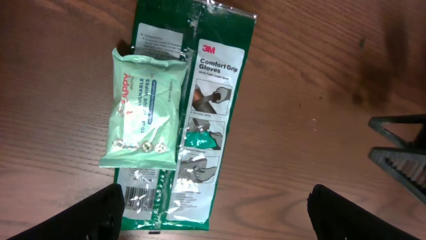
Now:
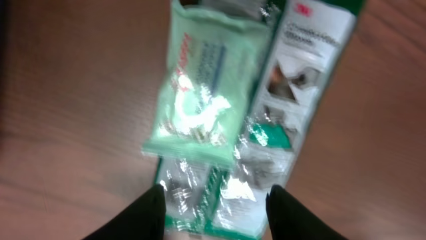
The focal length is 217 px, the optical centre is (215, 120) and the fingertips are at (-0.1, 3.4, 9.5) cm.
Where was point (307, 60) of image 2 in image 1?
[218, 82]
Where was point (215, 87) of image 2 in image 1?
[152, 109]
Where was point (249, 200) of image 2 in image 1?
[194, 192]
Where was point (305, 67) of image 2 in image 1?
[217, 87]
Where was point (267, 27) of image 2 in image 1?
[186, 62]
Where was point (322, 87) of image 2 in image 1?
[232, 100]
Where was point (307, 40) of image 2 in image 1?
[215, 69]
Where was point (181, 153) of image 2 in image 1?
[132, 162]
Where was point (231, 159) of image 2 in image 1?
[174, 162]
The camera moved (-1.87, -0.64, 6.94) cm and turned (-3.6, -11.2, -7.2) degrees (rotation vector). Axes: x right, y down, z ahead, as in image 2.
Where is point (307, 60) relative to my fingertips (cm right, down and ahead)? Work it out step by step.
Match in image 1: (218, 82)
Lens distortion: small
Corrected for the turn = (218, 82) rotated by (3.6, 11.2, 7.2) degrees = (267, 70)
Shift in x = 267 − 307 = -40 px
Pixels from centre = 267 − 215 = 52 px
Depth = (focal length × move right − pixels from centre × move ahead) ÷ shift = (217 × (-1.87) − 52 × 6.94) ÷ (-40) = (-405.79 − 360.88) ÷ (-40) = -766.67 ÷ (-40) = 19.2 cm
Right of the camera = (x − centre x) × depth ÷ focal length = (307 − 215) × 19.2 ÷ 217 = 8.1 cm
Down from the camera = (y − centre y) × depth ÷ focal length = (60 − 120) × 19.2 ÷ 217 = -5.3 cm
From the fingertips = (right, down, depth) − fingertips = (8.1, -5.3, 19.2) − (-0.1, 3.4, 9.5) = (8.2, -8.7, 9.7) cm
Is that point where the fingertips would close? no
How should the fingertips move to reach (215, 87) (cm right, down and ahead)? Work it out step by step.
Match in image 1: (152, 109)
Lens distortion: small
Corrected for the turn = (152, 109) rotated by (3.6, 11.2, 7.2) degrees = (198, 91)
Shift in x = 198 − 215 = -17 px
Pixels from centre = 198 − 215 = -17 px
Depth = (focal length × move right − pixels from centre × move ahead) ÷ shift = (217 × (-1.87) − (-17) × 6.94) ÷ (-17) = (-405.79 − (-117.98)) ÷ (-17) = -287.81 ÷ (-17) = 16.9 cm
Right of the camera = (x − centre x) × depth ÷ focal length = (215 − 215) × 16.9 ÷ 217 = 0.0 cm
Down from the camera = (y − centre y) × depth ÷ focal length = (87 − 120) × 16.9 ÷ 217 = -2.6 cm
From the fingertips = (right, down, depth) − fingertips = (0.0, -2.6, 16.9) − (-0.1, 3.4, 9.5) = (0.1, -6.0, 7.4) cm
Is that point where the fingertips would close? no
